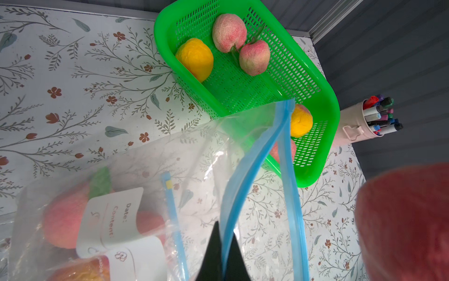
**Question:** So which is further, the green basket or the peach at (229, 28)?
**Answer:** The green basket

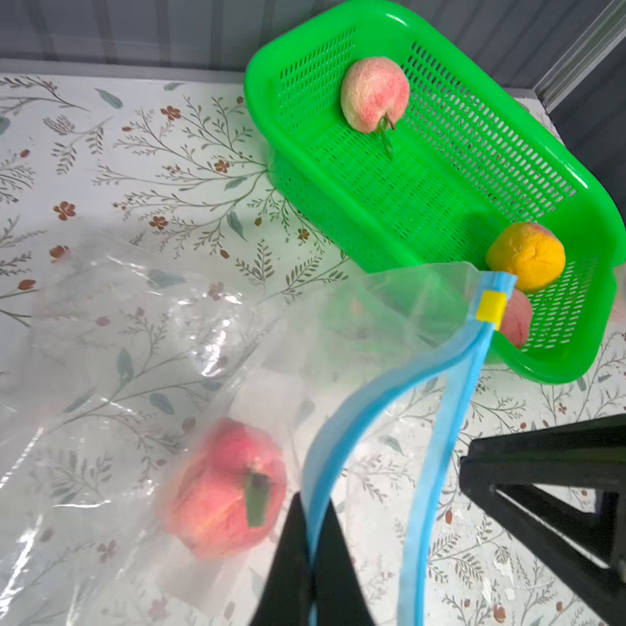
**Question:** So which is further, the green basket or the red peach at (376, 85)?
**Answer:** The green basket

